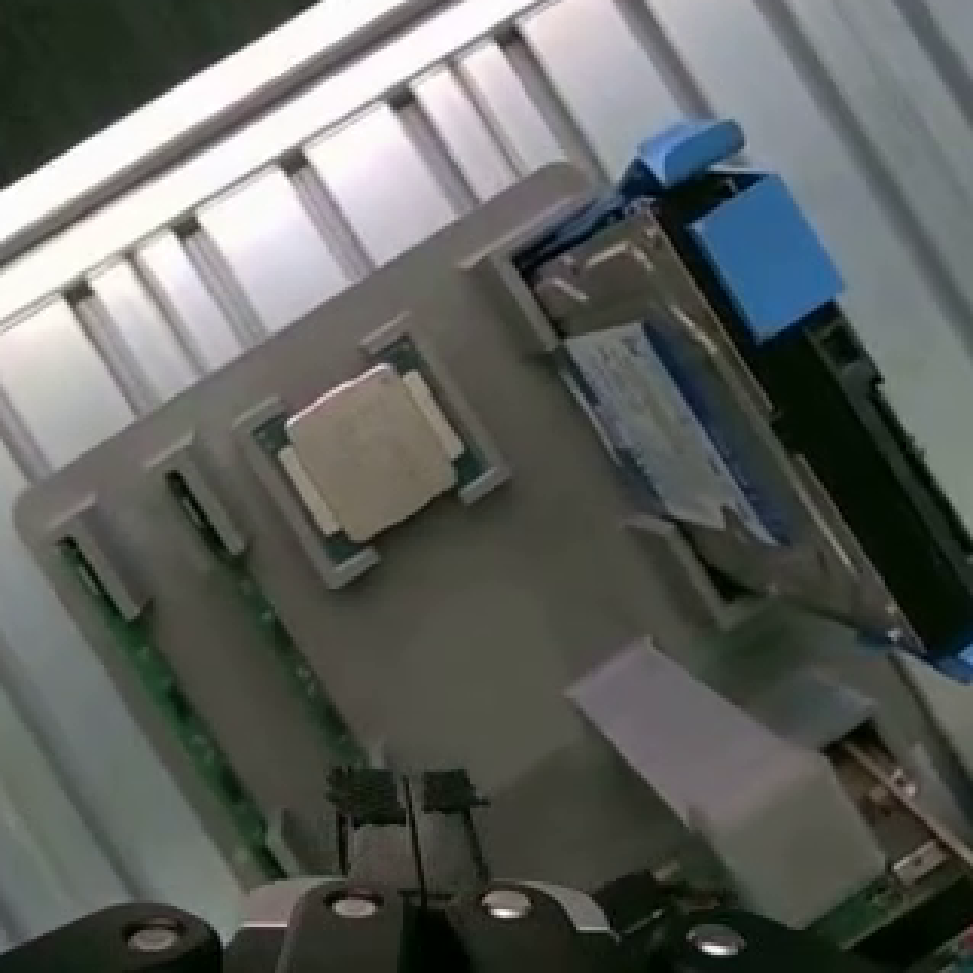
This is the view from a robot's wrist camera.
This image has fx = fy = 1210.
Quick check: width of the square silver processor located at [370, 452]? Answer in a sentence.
It's about 4.8 cm across.
